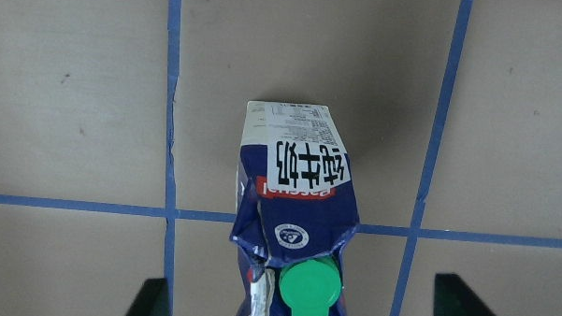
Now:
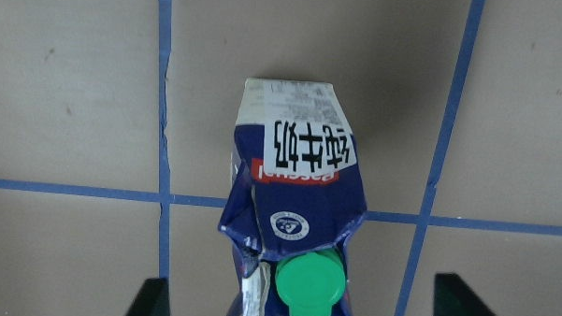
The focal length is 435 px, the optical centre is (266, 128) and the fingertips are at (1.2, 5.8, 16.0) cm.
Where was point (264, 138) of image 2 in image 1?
[267, 158]
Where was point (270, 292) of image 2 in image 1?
[275, 295]
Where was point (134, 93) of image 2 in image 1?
[143, 115]
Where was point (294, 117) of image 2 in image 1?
[293, 138]
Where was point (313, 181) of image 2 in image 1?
[312, 197]
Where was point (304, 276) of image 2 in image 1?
[304, 281]
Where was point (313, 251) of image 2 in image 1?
[313, 258]
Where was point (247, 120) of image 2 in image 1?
[251, 141]
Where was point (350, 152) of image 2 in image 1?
[344, 170]
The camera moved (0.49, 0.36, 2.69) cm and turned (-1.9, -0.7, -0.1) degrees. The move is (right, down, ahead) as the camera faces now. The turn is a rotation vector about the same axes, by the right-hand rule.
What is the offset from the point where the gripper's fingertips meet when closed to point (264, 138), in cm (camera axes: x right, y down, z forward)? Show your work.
Match in image 1: (267, 158)
Lens distortion: small
With the camera's turn undone = (267, 158) rotated by (1.9, 0.7, 0.1) degrees = (272, 144)
Shift in x = 272 − 264 = 8 px, too small to triangulate
Depth by eye ≈ 24.4 cm
Right of the camera = (x − centre x) × depth / focal length = (264 − 266) × 24.4 / 435 = -0.1 cm
Down from the camera = (y − centre y) × depth / focal length = (138 − 128) × 24.4 / 435 = 0.6 cm
From the fingertips = (right, down, depth) − fingertips = (-0.1, 0.6, 24.4) − (1.2, 5.8, 16.0) = (-1.3, -5.2, 8.4) cm
Would closing now pinch that exact spot? no
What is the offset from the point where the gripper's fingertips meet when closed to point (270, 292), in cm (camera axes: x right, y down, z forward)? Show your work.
Match in image 1: (275, 295)
Lens distortion: small
With the camera's turn undone = (275, 295) rotated by (1.9, 0.7, 0.1) degrees = (280, 279)
Shift in y = 279 − 292 = -13 px
Pixels from centre = 279 − 128 = 151 px
Depth = (focal length × move down − pixels from centre × move ahead) / shift = (435 × 0.36 − 151 × 2.69) / (-13) = (156.6 − 406.19) / (-13) = -249.59 / (-13) = 19.2 cm
Right of the camera = (x − centre x) × depth / focal length = (270 − 266) × 19.2 / 435 = 0.2 cm
Down from the camera = (y − centre y) × depth / focal length = (292 − 128) × 19.2 / 435 = 7.2 cm
From the fingertips = (right, down, depth) − fingertips = (0.2, 7.2, 19.2) − (1.2, 5.8, 16.0) = (-1.0, 1.4, 3.2) cm
Would closing now pinch that exact spot? no
